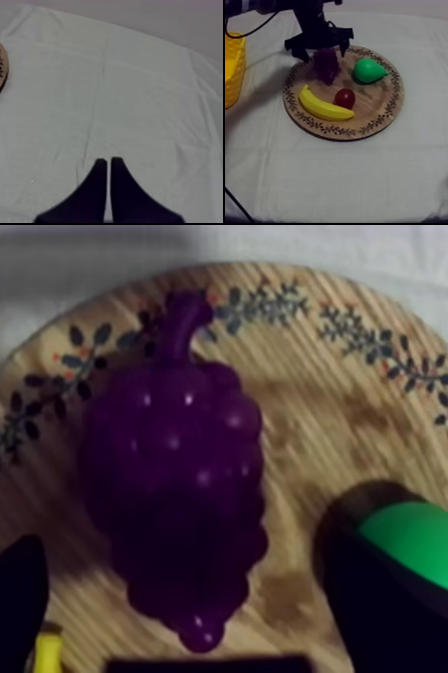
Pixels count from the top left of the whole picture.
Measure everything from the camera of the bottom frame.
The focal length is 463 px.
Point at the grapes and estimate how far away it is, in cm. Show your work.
Location: (177, 493)
Endpoints: (81, 476), (262, 469)
Size in pixels = √((262 − 81)² + (476 − 469)²) = 181 px
Actual size ≈ 6.2 cm
Distance = focal length × actual size ÷ size in pixels = 463 × 6.2 ÷ 181 = 15.9 cm
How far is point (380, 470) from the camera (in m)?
0.21
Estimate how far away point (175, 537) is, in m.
0.15
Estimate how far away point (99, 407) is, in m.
0.15
